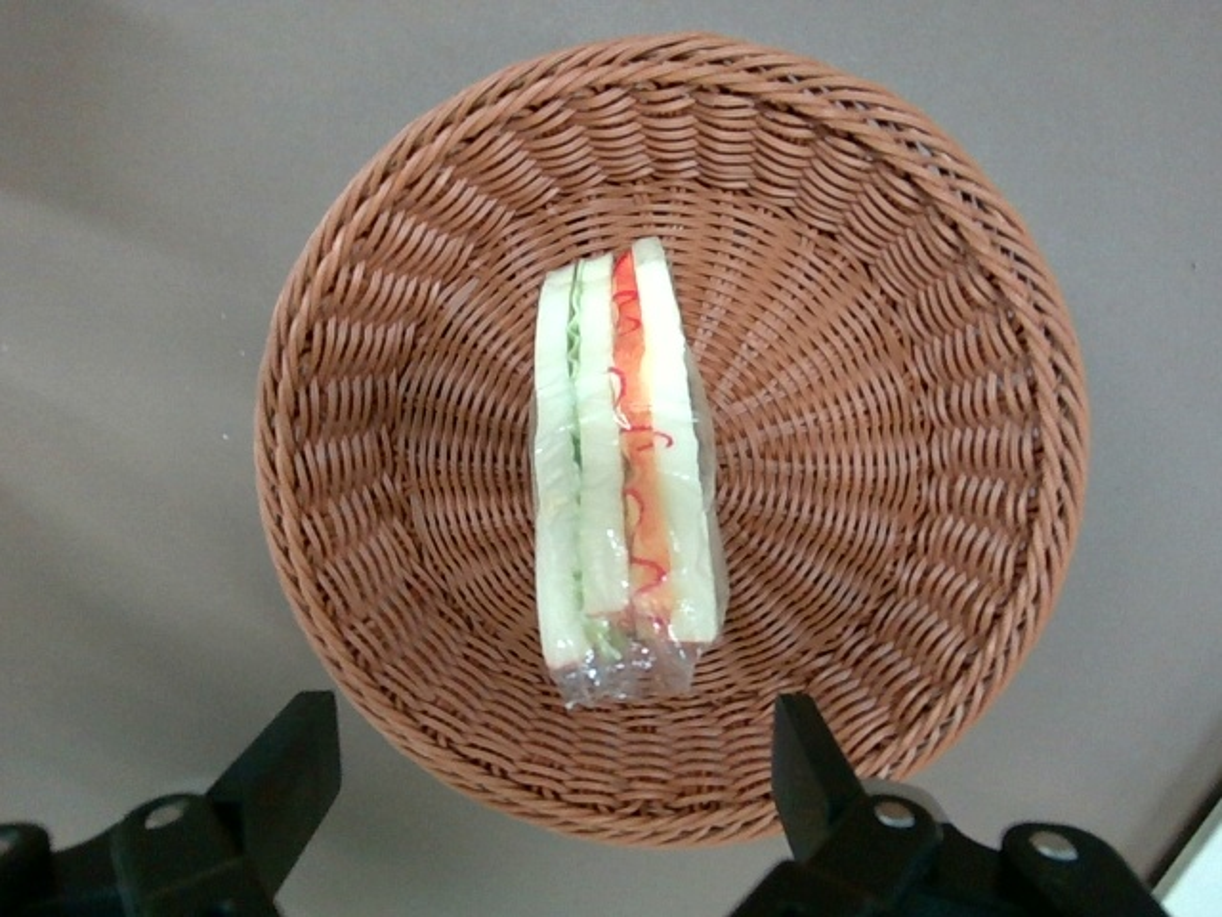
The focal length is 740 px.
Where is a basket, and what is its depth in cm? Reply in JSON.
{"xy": [917, 480], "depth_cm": 29.5}
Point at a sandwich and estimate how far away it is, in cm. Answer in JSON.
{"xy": [625, 469], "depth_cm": 21.1}
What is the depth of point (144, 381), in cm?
32.6
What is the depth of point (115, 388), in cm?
32.7
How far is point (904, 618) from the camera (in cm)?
29.6
